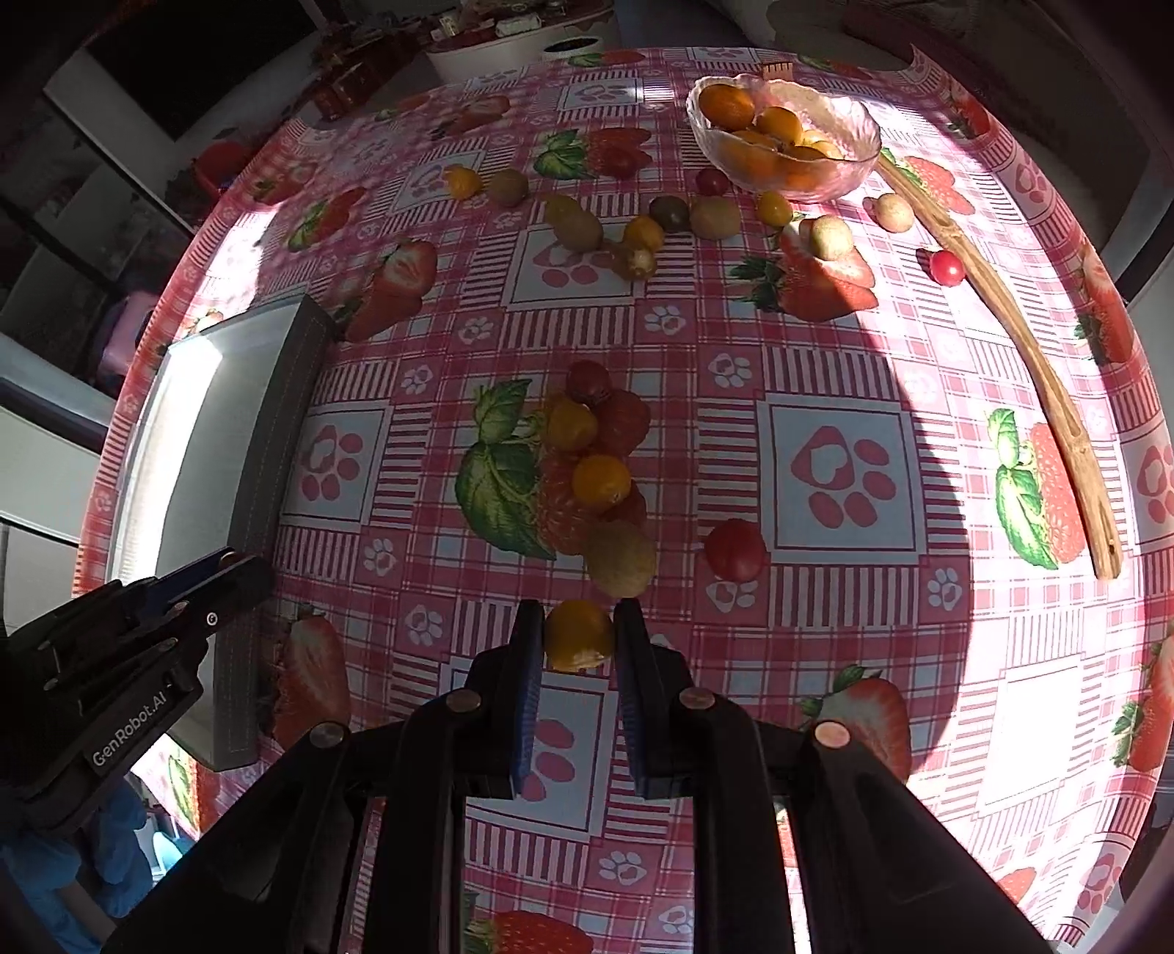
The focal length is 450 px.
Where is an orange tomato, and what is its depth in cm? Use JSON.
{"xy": [601, 481], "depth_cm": 16.7}
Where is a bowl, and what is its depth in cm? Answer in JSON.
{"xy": [752, 166], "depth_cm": 17.8}
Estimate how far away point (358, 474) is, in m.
0.213
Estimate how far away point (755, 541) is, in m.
0.149
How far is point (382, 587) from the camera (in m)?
0.193
